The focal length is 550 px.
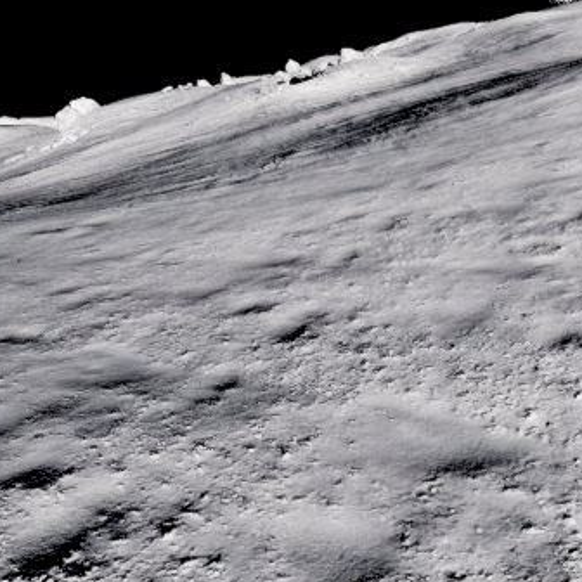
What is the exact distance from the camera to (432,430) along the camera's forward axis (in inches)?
210

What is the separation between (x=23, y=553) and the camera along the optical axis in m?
3.98

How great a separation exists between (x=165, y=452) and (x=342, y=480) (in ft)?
5.53

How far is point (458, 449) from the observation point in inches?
198

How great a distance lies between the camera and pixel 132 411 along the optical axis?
5904 millimetres

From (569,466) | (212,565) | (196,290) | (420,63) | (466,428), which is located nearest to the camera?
(212,565)

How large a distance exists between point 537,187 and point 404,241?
10.6 ft

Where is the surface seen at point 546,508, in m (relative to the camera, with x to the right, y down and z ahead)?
(1.95, 1.68, 4.30)

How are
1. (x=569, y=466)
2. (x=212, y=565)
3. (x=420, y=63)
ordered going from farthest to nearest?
(x=420, y=63), (x=569, y=466), (x=212, y=565)

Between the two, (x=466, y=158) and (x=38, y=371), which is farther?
(x=466, y=158)

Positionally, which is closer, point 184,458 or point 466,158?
point 184,458

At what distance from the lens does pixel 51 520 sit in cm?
431

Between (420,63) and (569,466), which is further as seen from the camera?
(420,63)

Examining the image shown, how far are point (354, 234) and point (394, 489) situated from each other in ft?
21.9

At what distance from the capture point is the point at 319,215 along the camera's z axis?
11982mm

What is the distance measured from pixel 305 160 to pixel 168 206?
5.22 m

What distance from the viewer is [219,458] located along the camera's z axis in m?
5.03

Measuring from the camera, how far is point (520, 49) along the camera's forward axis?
4653 centimetres

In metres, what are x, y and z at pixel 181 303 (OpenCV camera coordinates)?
(-1.77, 0.22, 8.72)

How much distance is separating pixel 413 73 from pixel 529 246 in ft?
132

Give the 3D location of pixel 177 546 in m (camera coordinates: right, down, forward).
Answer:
(-0.86, 1.94, 4.03)

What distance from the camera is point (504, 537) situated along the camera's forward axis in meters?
4.03

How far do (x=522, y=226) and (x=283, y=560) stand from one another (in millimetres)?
7599
